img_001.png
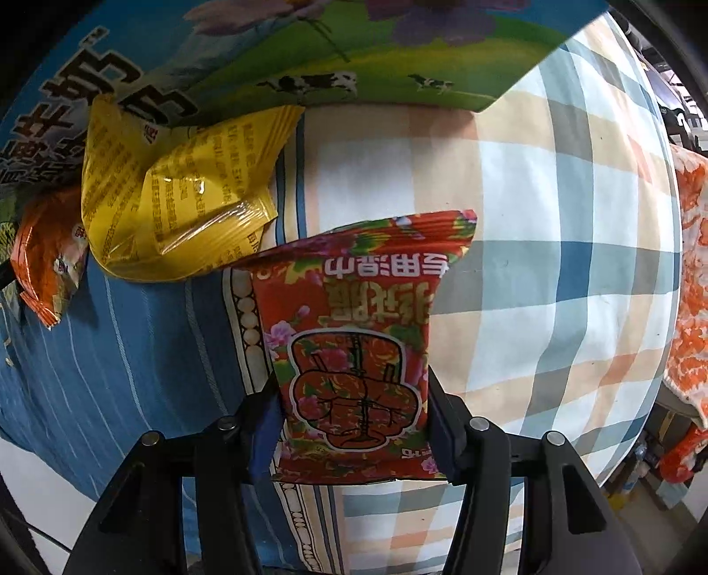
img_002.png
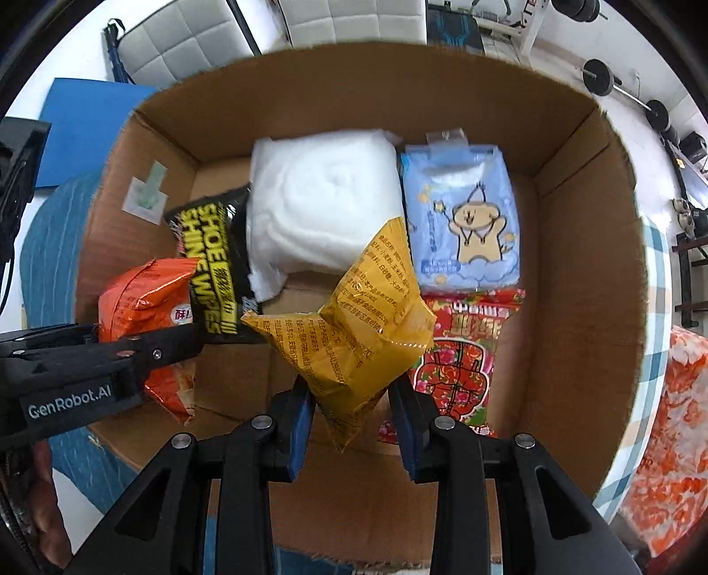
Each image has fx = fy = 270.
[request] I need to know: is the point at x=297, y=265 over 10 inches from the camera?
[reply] No
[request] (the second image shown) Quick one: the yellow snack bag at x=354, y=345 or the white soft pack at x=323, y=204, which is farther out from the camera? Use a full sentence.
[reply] For the white soft pack at x=323, y=204 versus the yellow snack bag at x=354, y=345, the deeper object is the white soft pack.
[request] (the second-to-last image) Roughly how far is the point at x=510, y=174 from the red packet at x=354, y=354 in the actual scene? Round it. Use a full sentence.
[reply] The point at x=510, y=174 and the red packet at x=354, y=354 sit about 4 inches from each other.
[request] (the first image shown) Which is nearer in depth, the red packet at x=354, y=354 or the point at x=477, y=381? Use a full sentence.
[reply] Looking at the red packet at x=354, y=354 and the point at x=477, y=381, the camera sits closer to the red packet at x=354, y=354.
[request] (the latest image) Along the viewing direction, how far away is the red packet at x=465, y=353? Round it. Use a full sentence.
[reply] The red packet at x=465, y=353 is at a depth of 6 inches.
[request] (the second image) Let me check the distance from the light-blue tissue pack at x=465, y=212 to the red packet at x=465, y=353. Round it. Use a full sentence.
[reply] The straight-line distance between the light-blue tissue pack at x=465, y=212 and the red packet at x=465, y=353 is 3 inches.
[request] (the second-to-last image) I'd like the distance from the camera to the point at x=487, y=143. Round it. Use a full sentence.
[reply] Seen from the camera, the point at x=487, y=143 lies at a depth of 4 inches.
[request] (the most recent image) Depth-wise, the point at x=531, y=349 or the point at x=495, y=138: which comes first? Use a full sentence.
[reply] Between the point at x=531, y=349 and the point at x=495, y=138, the lens is nearest to the point at x=495, y=138.
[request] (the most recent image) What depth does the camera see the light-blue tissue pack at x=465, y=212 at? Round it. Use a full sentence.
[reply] From the lens, the light-blue tissue pack at x=465, y=212 is about 6 inches away.
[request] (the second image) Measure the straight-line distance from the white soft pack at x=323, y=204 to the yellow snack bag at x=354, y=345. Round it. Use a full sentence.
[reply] The white soft pack at x=323, y=204 and the yellow snack bag at x=354, y=345 sit about 4 inches from each other.
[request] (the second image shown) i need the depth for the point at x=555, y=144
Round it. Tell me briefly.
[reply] The depth of the point at x=555, y=144 is 5 inches.
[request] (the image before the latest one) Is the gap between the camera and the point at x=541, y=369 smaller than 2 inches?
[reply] No
